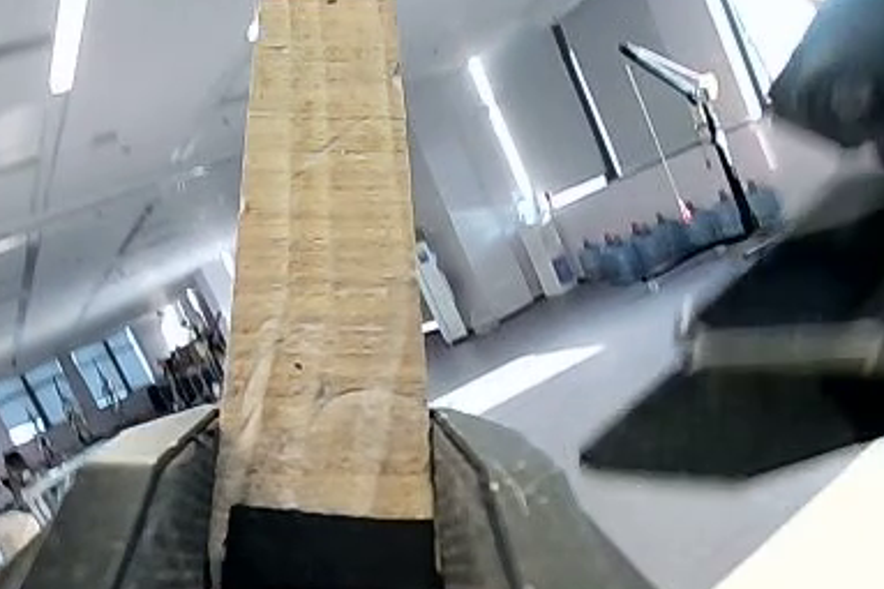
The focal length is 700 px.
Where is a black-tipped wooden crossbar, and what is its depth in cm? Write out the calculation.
Position in the image: (324, 218)
Edges: (234, 275), (416, 265)
Size in the image = √((416 − 234)² + (275 − 265)²) = 182 px
True size ≈ 2.9 cm
Distance from the camera = focal length × true size ÷ size in the image = 700 × 2.9 ÷ 182 = 11.2 cm
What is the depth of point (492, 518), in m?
0.07
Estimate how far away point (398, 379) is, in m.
0.10
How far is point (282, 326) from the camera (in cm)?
10.6
